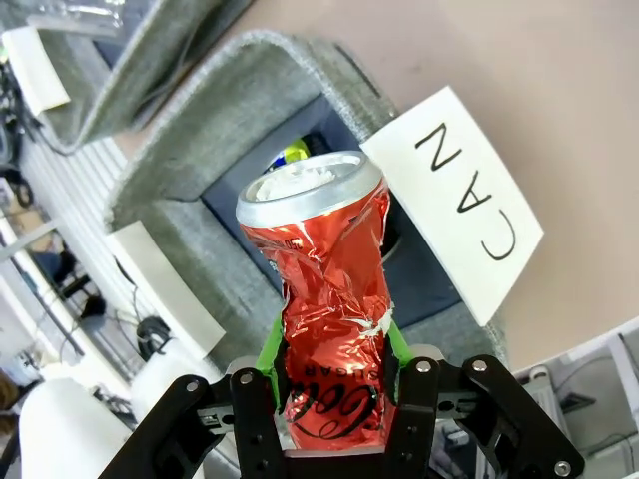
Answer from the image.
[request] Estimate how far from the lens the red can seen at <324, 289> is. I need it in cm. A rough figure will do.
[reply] about 12 cm
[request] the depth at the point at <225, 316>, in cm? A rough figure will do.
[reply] about 32 cm
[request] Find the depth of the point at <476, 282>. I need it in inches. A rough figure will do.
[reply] about 7 in
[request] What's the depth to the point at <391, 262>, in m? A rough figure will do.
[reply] about 0.30 m
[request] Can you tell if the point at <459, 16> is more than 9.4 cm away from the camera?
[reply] yes
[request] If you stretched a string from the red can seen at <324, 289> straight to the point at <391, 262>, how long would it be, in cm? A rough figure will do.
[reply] about 19 cm
